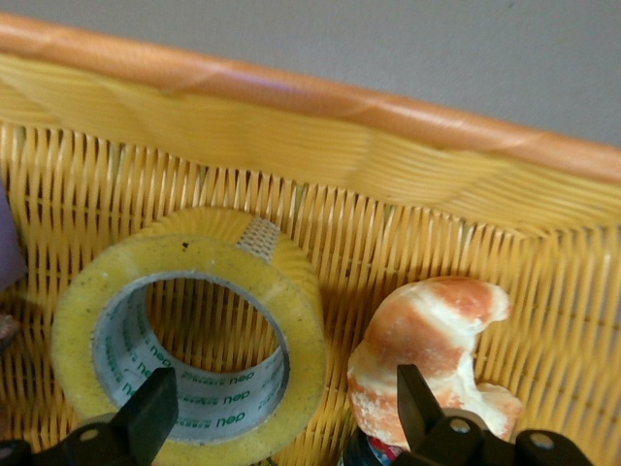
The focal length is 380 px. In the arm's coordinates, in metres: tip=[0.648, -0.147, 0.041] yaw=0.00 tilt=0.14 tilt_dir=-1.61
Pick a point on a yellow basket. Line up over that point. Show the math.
Yellow basket: pixel (395, 189)
Where the gripper would land: (288, 371)
Gap right in the picture ≈ 0.046 m
Gap up in the picture ≈ 0.077 m
Picture right, in the arm's axes = (cos(yaw), sin(yaw)) = (cos(0.00), sin(0.00)) = (1.000, 0.000)
Picture up, in the arm's axes = (-sin(yaw), cos(yaw)) = (0.000, 1.000)
Move = gap right × picture right + gap up × picture up = 0.046 × (1.000, 0.000) + 0.077 × (0.000, 1.000) = (0.046, 0.077) m
Target = tip + move = (0.648, -0.147) + (0.046, 0.077) = (0.694, -0.070) m
Distance to move = √(0.046² + 0.077²) = 0.090 m
Already lined up (within 0.02 m)? 0.090 ≥ 0.02, so no
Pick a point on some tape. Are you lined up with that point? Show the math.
Tape: pixel (243, 416)
Where the gripper would land: (288, 371)
Gap right in the picture ≈ -0.021 m
Gap up in the picture ≈ -0.023 m
Picture right, in the arm's axes = (cos(yaw), sin(yaw)) = (cos(0.00), sin(0.00)) = (1.000, 0.000)
Picture up, in the arm's axes = (-sin(yaw), cos(yaw)) = (0.000, 1.000)
Move = gap right × picture right + gap up × picture up = -0.021 × (1.000, 0.000) + (-0.023) × (0.000, 1.000) = (-0.021, -0.023) m
Target = tip + move = (0.648, -0.147) + (-0.021, -0.023) = (0.627, -0.170) m
Distance to move = √((-0.021)² + (-0.023)²) = 0.031 m
Lined up (within 0.02 m)? 0.031 ≥ 0.02, so no
